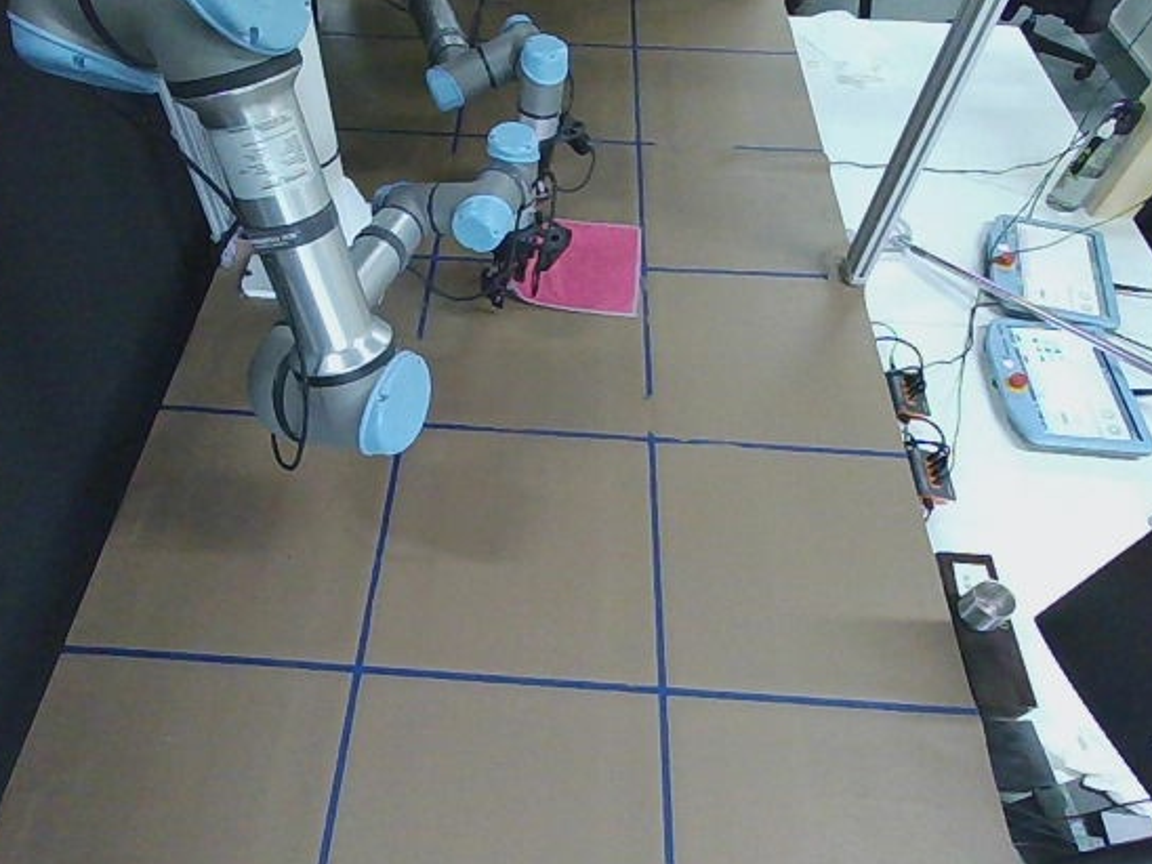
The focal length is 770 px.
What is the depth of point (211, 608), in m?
1.068
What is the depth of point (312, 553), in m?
1.118
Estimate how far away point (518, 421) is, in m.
1.258
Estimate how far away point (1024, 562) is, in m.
1.224
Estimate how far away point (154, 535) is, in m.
1.130
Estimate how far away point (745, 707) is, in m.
0.992
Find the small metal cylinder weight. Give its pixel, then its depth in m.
(991, 604), 1.087 m
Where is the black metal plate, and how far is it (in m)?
(995, 663), 1.063 m
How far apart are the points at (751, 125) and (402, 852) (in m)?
1.611
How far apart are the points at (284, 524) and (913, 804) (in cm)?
90.4
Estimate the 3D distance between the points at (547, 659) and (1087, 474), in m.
1.011
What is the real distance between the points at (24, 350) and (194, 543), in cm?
34.3
